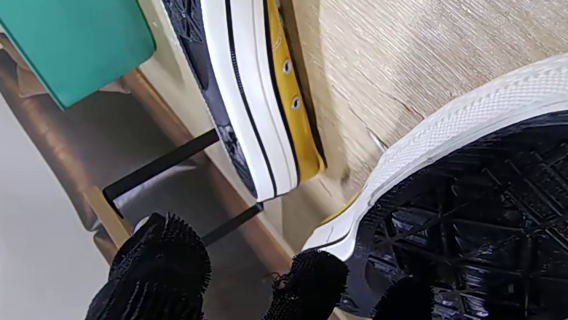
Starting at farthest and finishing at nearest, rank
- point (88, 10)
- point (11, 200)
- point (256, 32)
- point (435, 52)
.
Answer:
point (11, 200) > point (88, 10) > point (256, 32) > point (435, 52)

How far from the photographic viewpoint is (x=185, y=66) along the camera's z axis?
1.725ft

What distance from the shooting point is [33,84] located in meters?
0.74

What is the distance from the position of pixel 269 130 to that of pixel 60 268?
0.49m

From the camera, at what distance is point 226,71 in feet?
0.77

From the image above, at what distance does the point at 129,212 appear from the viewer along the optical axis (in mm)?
631

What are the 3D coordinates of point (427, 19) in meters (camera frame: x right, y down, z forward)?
(0.056, -0.054, 0.158)

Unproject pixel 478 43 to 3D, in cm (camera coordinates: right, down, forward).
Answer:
(6.9, -4.1, 14.3)

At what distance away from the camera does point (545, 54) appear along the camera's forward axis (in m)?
0.12

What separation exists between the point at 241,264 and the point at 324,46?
436 mm

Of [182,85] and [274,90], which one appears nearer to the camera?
[274,90]

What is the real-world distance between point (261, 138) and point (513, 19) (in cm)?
16.2

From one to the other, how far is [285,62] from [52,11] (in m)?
0.36

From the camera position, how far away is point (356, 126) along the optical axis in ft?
0.80

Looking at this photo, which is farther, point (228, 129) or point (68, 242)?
point (68, 242)

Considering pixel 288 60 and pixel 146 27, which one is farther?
pixel 146 27

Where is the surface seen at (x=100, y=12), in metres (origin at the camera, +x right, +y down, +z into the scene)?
(-0.213, -0.170, 0.512)

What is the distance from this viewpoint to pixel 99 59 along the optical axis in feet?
1.78

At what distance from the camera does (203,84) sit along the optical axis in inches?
10.91

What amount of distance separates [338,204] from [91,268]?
1.436 feet

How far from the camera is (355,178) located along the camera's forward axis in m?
0.28

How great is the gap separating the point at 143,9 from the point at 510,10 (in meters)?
0.49

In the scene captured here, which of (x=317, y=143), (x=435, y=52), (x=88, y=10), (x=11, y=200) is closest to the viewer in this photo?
(x=435, y=52)
